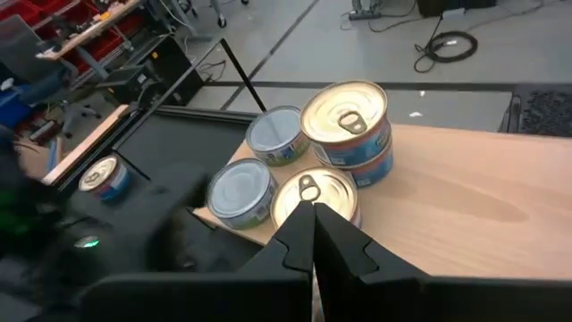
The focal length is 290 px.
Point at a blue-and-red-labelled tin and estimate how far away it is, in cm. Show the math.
Position in the image: (344, 123)
Edges: (302, 129), (386, 119)
Apparent size = √((386 − 302)² + (129 − 119)²) = 85 px
True size ≈ 7.9 cm
Depth = focal length × true size ÷ apparent size = 290 × 7.9 ÷ 85 = 27.0 cm
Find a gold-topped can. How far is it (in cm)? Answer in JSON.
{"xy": [320, 184], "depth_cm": 28.7}
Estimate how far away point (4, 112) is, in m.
2.765
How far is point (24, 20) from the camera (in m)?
2.999
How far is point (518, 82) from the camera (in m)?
1.471
